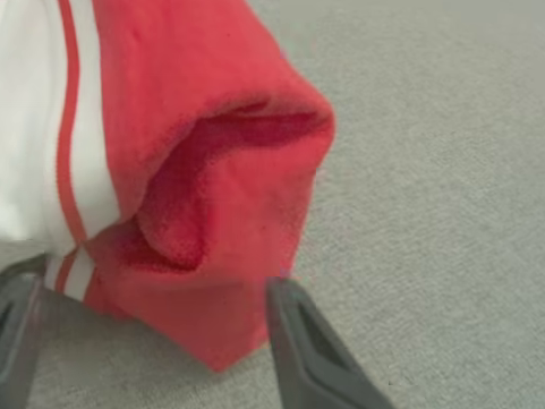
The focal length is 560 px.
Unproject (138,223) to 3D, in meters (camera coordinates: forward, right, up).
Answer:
(0.146, -0.035, -0.005)

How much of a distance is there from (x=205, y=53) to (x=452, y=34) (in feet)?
1.544

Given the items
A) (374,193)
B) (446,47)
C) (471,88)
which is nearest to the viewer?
(374,193)

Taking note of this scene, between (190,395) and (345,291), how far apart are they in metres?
0.092

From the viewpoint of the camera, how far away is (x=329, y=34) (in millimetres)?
469

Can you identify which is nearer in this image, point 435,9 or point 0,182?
point 0,182

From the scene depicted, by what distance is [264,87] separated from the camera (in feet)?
0.443

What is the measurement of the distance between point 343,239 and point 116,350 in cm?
13.1

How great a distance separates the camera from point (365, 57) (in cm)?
44.9

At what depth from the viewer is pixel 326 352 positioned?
0.093 meters

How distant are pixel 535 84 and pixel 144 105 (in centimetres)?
46.8

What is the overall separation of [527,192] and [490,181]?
2.5 cm

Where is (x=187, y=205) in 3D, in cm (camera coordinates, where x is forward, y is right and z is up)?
(14.2, -2.2, 0.0)

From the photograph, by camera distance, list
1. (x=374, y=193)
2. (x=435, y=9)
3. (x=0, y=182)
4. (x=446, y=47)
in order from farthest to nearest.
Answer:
(x=435, y=9)
(x=446, y=47)
(x=374, y=193)
(x=0, y=182)

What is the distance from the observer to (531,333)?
0.920 feet

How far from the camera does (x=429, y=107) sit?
1.366ft

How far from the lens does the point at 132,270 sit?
0.146 m

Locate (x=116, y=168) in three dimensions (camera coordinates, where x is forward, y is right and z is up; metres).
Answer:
(0.122, -0.035, 0.008)

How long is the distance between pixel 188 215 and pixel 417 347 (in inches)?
5.54

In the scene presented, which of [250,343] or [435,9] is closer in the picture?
[250,343]

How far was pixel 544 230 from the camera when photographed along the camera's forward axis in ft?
1.150

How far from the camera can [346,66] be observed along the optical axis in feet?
1.395

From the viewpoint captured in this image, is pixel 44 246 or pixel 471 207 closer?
pixel 44 246
